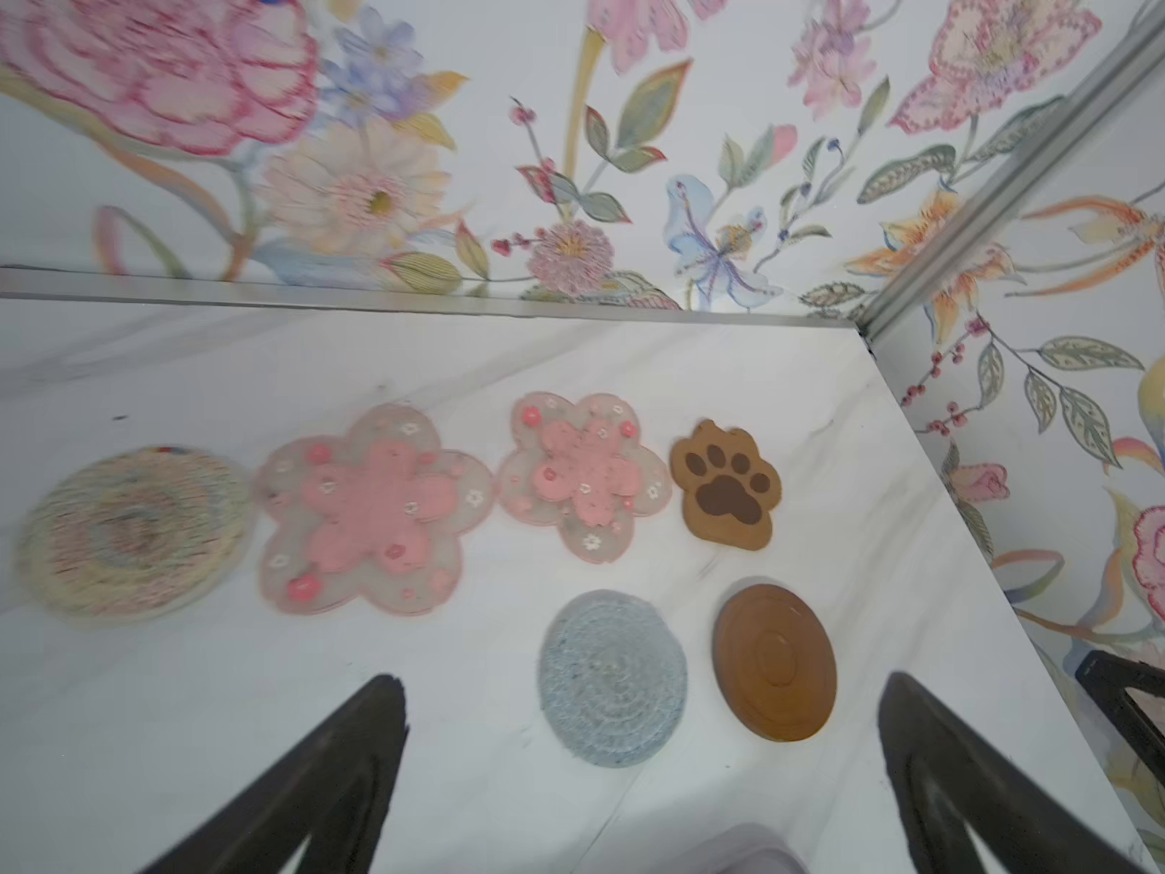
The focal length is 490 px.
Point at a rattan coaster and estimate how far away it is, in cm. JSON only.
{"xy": [137, 532], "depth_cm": 29.4}
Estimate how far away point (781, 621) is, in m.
0.41
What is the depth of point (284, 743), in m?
0.28
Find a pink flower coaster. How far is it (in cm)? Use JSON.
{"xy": [375, 499], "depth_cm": 35.5}
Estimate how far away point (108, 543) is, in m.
0.29
